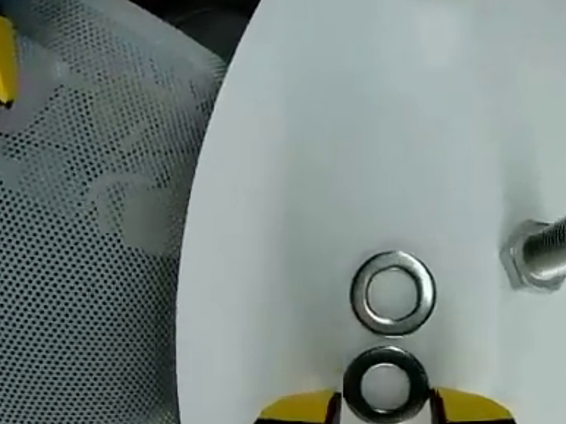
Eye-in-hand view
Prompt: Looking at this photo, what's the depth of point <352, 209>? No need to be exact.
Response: Roughly 14 centimeters.

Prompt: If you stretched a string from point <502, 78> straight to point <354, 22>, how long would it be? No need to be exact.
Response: Roughly 10 centimeters.

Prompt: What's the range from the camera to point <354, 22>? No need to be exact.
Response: Roughly 18 centimeters.

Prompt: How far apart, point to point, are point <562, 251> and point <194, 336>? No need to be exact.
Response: Roughly 17 centimeters.

